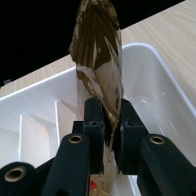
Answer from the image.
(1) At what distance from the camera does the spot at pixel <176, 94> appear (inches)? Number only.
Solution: 6.0
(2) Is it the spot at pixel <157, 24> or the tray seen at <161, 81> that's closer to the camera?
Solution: tray seen at <161, 81>
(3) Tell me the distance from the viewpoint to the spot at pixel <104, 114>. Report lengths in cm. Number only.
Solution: 8.8
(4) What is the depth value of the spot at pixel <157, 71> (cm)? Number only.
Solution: 18.3
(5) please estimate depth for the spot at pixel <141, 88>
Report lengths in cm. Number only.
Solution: 23.7
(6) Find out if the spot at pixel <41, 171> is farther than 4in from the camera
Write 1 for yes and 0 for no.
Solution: 0
